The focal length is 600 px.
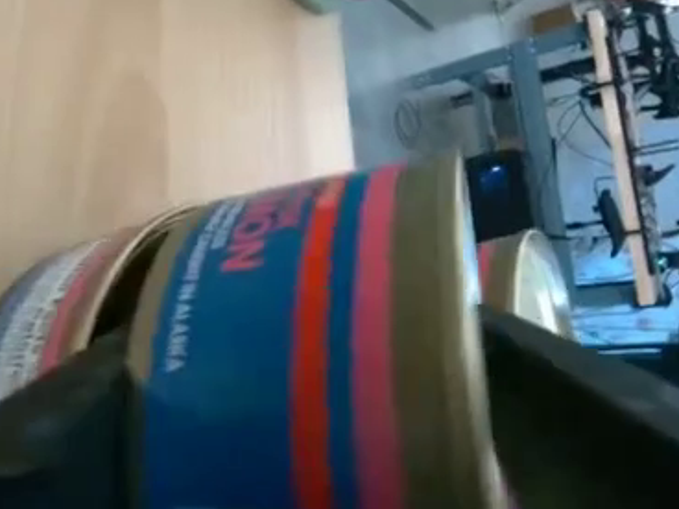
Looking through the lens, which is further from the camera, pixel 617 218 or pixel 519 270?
pixel 617 218

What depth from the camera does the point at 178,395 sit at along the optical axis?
0.08 meters

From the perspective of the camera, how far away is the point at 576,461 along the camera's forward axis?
0.261 feet

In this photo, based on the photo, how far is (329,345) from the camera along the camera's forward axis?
0.07m

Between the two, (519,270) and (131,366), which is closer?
(131,366)

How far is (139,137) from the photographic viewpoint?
6.76 inches

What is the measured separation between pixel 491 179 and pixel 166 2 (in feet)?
8.70

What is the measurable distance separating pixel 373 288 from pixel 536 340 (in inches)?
1.16

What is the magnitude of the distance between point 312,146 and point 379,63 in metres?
2.56

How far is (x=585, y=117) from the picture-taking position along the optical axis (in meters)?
3.13

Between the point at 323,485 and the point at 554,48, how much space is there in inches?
124.48

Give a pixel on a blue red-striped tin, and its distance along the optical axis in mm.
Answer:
[292,367], 75 mm

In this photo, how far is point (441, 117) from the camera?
10.868ft

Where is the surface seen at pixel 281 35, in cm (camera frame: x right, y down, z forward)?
(-2.5, -9.4, 25.6)

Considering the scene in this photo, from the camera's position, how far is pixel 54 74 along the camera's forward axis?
147 millimetres

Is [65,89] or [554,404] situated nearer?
[554,404]

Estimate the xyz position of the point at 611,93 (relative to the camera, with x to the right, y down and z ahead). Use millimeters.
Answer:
(1178, -710, 2784)

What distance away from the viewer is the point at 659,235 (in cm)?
316.2
